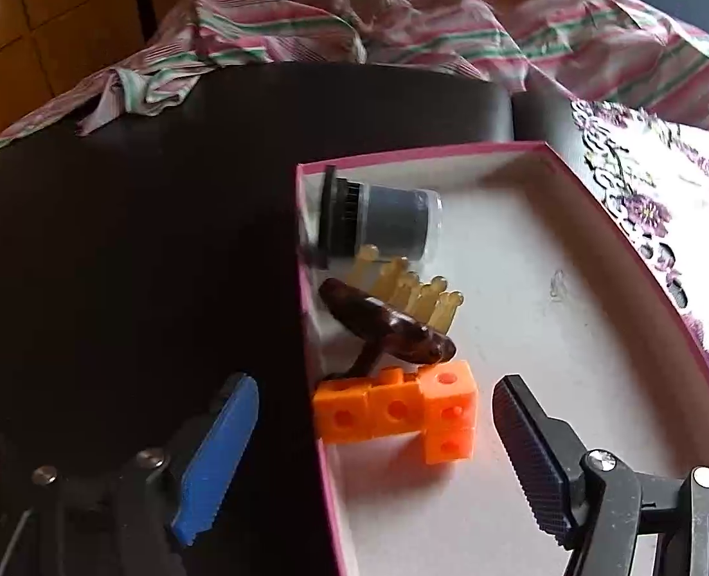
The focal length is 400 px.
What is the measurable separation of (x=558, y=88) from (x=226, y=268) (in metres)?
0.580

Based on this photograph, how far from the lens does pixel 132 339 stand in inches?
8.56

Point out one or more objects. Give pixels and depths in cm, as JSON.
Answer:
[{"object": "dark cylindrical jar", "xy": [377, 221], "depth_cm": 20.1}, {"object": "brown comb-like clip", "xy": [391, 321], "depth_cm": 14.4}, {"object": "pink-rimmed box", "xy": [659, 292], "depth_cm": 17.2}]

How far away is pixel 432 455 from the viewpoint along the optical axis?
5.86 inches

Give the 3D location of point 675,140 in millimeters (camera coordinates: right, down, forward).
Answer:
(397, -180, 343)

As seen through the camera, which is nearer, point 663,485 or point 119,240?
point 663,485

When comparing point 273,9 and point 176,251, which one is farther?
point 273,9

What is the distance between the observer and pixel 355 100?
1.291 ft

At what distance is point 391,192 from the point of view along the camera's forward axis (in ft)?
0.679

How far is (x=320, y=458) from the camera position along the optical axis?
0.449 feet

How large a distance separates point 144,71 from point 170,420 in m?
0.533

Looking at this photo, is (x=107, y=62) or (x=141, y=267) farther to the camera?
(x=107, y=62)

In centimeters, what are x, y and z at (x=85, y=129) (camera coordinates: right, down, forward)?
(-37.4, -21.1, 41.8)

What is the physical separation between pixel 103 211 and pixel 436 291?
12.00 inches

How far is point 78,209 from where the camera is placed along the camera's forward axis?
310 millimetres

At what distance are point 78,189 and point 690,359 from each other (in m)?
0.519

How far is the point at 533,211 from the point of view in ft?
0.840

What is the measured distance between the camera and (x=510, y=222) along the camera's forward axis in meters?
0.249
